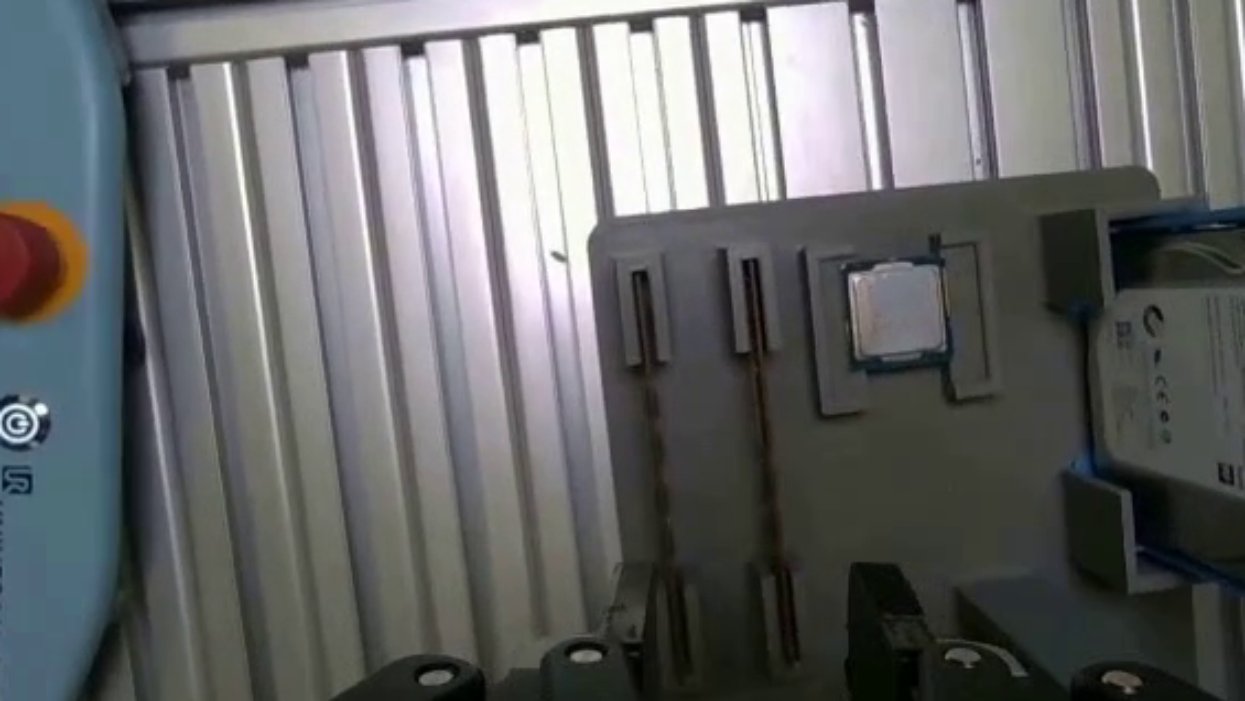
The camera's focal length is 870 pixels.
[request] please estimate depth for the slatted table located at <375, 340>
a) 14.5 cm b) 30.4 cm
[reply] b)
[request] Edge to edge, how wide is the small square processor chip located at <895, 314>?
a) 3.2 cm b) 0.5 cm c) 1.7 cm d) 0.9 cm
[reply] a)
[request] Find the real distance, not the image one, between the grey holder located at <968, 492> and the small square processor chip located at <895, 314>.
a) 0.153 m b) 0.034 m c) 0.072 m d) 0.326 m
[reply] c)
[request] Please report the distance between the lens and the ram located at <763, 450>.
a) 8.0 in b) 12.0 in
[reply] b)
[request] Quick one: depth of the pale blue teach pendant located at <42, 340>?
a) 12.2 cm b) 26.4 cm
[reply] b)
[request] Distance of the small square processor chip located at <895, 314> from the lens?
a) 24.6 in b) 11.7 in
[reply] b)
